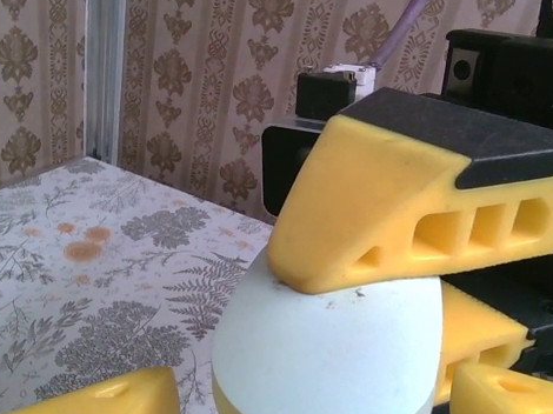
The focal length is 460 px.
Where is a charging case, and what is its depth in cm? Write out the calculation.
Position in the image: (326, 382)
Edge pixels: (212, 361), (432, 401)
Span in pixels = √((432 − 212)² + (401 − 361)²) = 224 px
Actual span ≈ 3.7 cm
Depth = focal length × actual span ÷ span in pixels = 460 × 3.7 ÷ 224 = 7.6 cm
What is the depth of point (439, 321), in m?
0.09
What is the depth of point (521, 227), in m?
0.10
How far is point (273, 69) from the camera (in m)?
0.67
